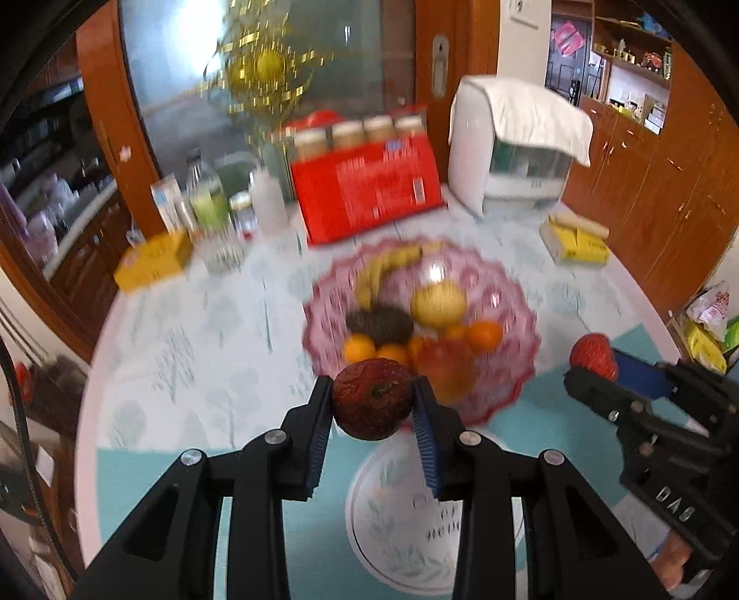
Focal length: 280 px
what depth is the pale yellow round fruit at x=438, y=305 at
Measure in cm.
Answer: 32 centimetres
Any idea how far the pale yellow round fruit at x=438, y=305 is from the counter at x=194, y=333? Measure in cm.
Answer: 36 centimetres
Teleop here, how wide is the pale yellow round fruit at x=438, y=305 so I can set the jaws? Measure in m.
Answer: 0.07 metres
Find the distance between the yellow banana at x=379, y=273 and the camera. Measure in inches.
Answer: 13 inches
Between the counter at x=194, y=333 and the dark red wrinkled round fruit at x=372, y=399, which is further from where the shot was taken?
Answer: the counter
